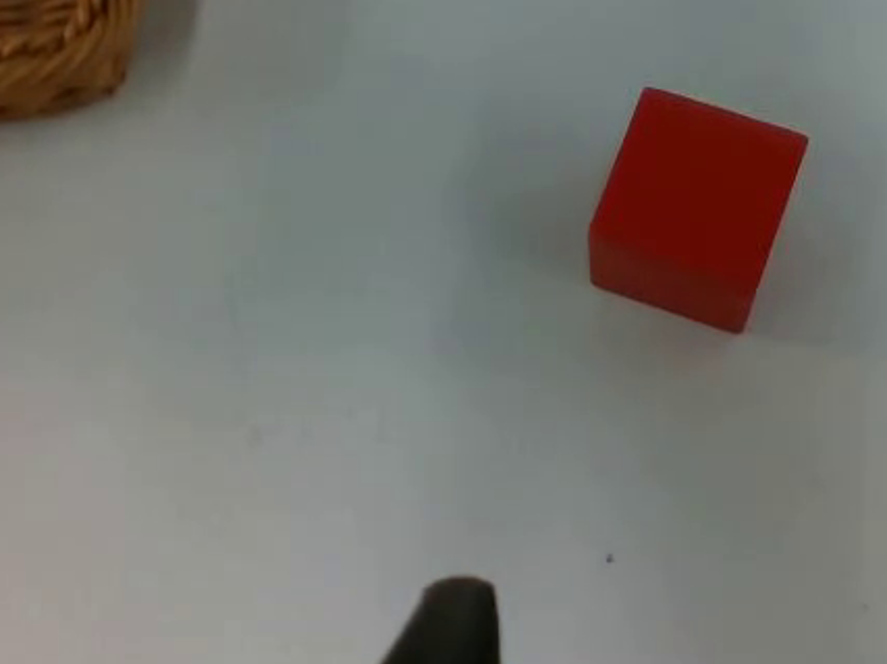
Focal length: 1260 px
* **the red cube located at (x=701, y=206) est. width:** 0.049 metres
